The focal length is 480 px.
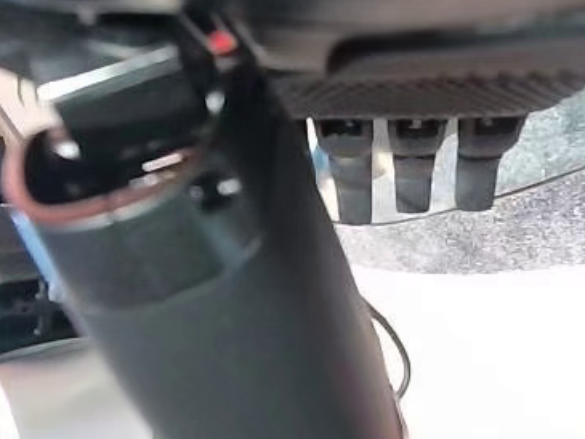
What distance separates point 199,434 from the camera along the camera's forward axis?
0.256 ft

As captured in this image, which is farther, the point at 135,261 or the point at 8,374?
the point at 8,374

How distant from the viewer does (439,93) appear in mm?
71

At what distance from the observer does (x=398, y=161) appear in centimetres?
14.4

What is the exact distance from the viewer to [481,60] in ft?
0.19

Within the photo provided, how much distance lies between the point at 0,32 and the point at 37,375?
17.3cm

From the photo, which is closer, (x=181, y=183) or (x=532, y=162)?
(x=181, y=183)

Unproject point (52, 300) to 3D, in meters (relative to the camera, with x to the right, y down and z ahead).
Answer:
(-0.102, 0.036, 0.226)

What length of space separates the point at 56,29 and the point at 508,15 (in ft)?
0.17

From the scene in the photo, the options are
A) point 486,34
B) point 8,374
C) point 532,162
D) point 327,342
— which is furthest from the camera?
point 532,162

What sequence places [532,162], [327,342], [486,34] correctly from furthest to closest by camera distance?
1. [532,162]
2. [327,342]
3. [486,34]

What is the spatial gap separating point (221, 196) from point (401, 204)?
10.6 centimetres

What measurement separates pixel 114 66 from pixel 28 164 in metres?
0.02

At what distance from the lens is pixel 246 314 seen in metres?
0.07

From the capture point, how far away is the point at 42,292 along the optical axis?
22.5 cm

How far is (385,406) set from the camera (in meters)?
0.09

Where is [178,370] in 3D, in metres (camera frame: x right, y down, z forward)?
(-0.016, 0.022, 0.073)

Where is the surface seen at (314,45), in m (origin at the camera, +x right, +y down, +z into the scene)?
(0.003, -0.021, 0.061)

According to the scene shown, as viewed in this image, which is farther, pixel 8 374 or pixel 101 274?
pixel 8 374

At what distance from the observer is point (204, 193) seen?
63 millimetres

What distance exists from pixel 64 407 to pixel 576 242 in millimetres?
714

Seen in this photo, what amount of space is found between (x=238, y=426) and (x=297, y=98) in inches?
2.02

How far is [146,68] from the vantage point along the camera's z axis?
0.06 metres
